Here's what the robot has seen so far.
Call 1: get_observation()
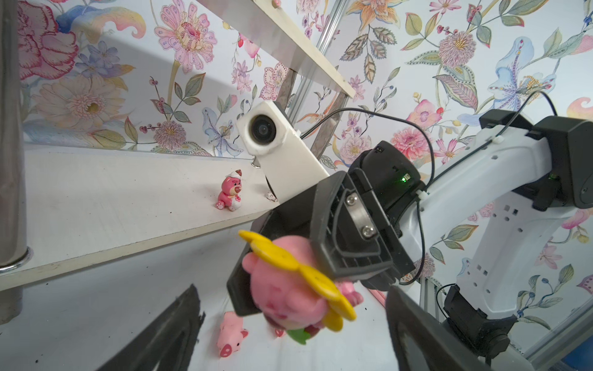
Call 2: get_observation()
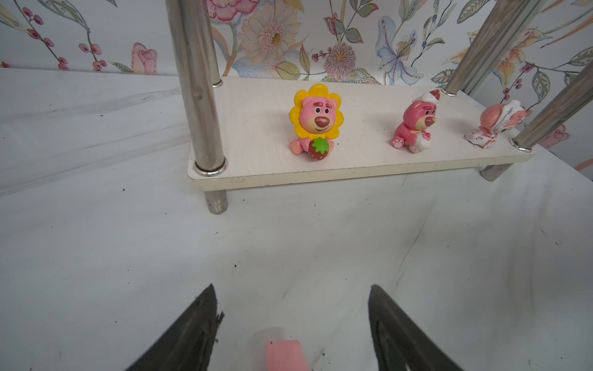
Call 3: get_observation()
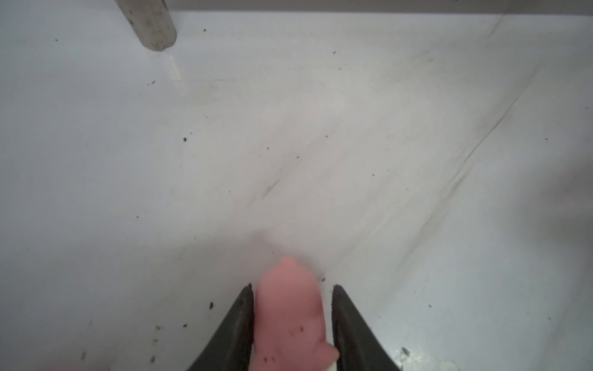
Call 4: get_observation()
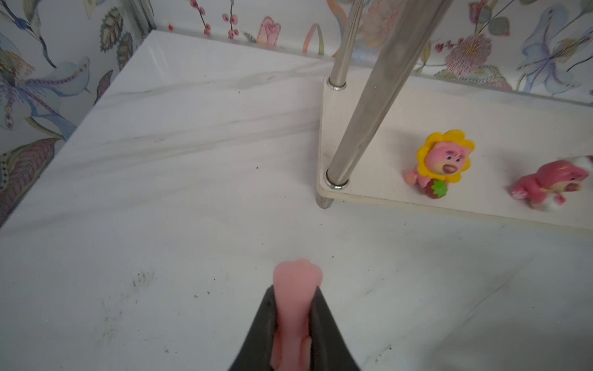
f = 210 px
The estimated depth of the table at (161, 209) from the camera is 27.3 cm.
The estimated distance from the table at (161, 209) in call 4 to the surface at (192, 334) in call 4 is 14.4 cm.
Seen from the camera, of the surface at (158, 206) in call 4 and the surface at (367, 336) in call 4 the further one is the surface at (158, 206) in call 4.
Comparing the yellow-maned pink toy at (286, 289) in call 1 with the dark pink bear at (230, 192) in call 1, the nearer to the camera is the yellow-maned pink toy.
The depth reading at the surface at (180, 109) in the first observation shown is 60.8 cm.
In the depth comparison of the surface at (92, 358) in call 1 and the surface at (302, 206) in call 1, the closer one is the surface at (302, 206) in call 1.
